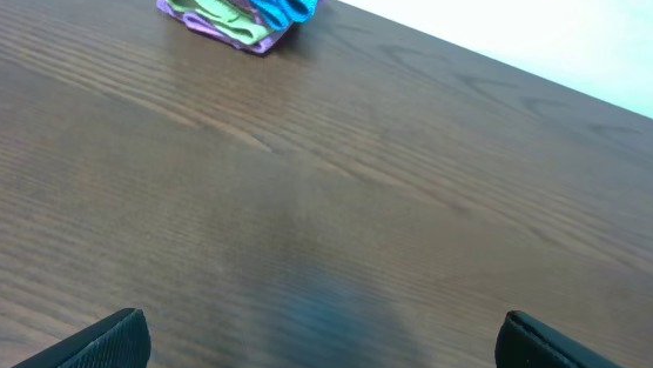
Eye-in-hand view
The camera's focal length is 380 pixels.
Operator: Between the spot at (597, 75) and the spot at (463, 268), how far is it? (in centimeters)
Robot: 49.5
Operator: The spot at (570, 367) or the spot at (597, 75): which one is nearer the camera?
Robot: spot at (570, 367)
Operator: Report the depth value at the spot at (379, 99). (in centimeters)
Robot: 41.6
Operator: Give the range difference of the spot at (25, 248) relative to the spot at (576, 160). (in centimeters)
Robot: -24.9
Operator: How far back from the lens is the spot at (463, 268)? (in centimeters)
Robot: 29.3
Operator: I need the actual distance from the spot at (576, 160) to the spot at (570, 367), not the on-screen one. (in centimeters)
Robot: 46.7
